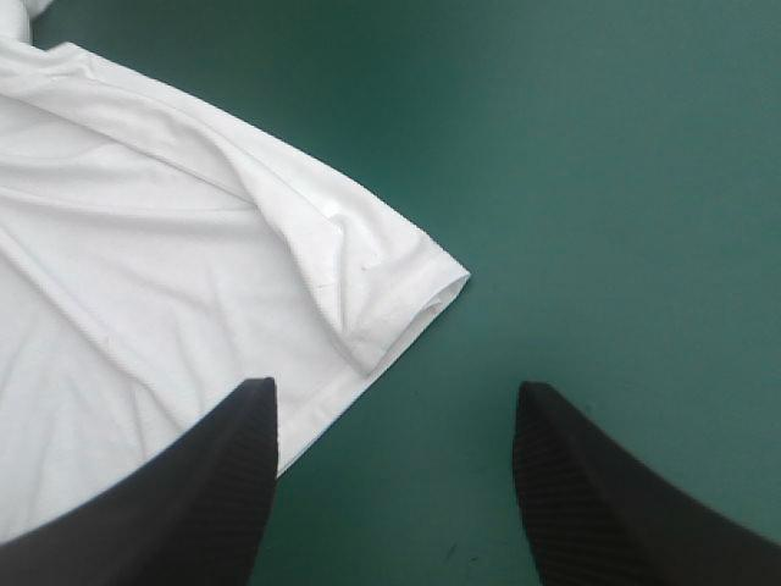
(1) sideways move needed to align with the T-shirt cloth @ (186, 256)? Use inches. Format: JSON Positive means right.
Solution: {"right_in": -6}
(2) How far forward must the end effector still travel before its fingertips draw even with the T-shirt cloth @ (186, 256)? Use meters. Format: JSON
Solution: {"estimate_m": 0.29}
